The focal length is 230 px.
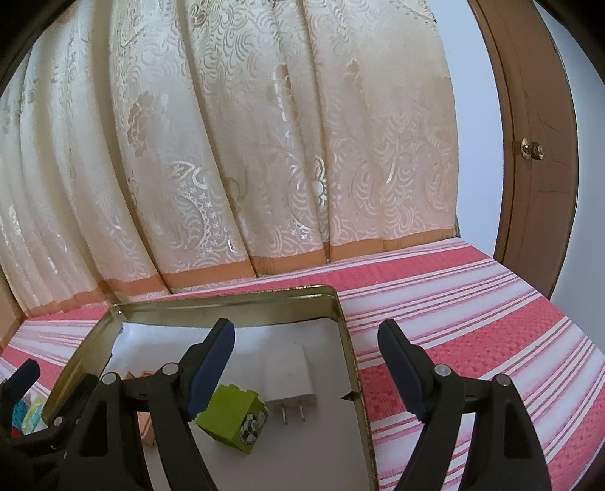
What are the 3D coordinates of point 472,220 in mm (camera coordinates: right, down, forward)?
(401, -97, 448)

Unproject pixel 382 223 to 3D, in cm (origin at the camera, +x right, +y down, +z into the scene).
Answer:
(11.9, -5.8, 34.3)

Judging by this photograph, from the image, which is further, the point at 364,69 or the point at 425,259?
the point at 425,259

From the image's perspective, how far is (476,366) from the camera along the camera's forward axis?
15.3 cm

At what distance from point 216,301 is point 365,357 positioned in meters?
0.158

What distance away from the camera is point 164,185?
25.9 cm

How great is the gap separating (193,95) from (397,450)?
40.1cm

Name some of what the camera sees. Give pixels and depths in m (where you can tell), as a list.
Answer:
- brown door [529, 132]
- green block [235, 417]: 0.118 m
- white plug charger [289, 382]: 0.153 m

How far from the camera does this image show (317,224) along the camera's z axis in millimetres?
326

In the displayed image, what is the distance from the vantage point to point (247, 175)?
288 mm

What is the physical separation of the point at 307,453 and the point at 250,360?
107mm

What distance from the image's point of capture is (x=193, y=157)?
247 mm

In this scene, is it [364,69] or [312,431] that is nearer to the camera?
[312,431]

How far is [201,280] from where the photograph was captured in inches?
13.33

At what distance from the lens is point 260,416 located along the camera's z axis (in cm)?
13.5

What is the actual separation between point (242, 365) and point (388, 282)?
20.7 cm

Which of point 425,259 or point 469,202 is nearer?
point 425,259

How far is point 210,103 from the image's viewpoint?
23.8 centimetres
